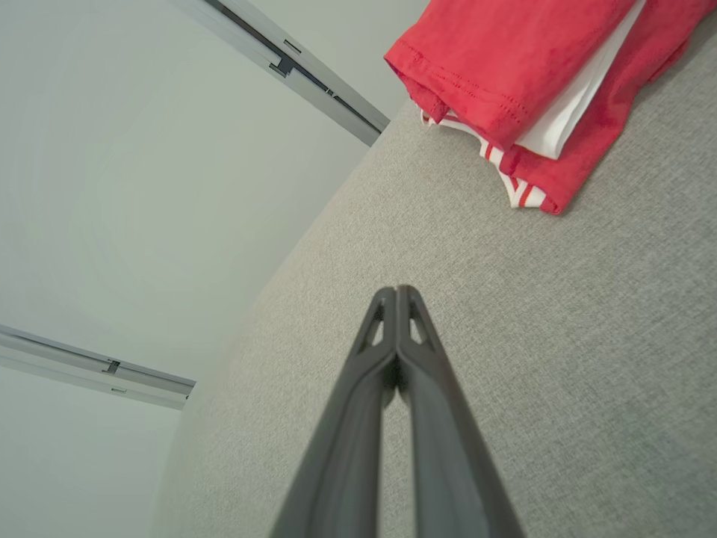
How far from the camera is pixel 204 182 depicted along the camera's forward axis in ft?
2.875

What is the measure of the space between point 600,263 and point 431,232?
0.126m

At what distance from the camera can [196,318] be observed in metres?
1.118

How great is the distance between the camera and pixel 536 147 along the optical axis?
183mm

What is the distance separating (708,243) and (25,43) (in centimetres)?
102.6

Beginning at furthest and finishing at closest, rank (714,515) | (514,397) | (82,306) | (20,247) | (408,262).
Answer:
(82,306), (20,247), (408,262), (514,397), (714,515)

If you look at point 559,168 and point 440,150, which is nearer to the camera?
point 559,168

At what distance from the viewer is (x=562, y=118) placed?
171mm

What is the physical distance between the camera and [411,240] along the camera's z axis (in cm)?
28.7

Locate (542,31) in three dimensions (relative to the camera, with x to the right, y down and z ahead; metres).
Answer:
(0.090, -0.116, 0.171)

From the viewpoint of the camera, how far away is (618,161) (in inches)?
6.77

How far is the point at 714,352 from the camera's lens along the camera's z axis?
12.0 cm

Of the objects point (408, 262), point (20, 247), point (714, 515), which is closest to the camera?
point (714, 515)

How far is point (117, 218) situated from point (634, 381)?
1.049 meters

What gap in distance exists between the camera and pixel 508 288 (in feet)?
0.645

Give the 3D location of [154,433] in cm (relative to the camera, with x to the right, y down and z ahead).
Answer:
(-57.8, 46.7, 107.1)

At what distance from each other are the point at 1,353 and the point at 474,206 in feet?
4.444

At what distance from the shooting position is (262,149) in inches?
33.00

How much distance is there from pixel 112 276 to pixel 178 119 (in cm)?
48.1

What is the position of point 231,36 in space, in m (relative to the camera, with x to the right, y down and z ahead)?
(-0.242, -0.443, 0.705)

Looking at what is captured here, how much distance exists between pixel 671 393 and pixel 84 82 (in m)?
0.986

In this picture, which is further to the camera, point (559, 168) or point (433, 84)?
point (433, 84)

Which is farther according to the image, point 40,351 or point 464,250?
point 40,351
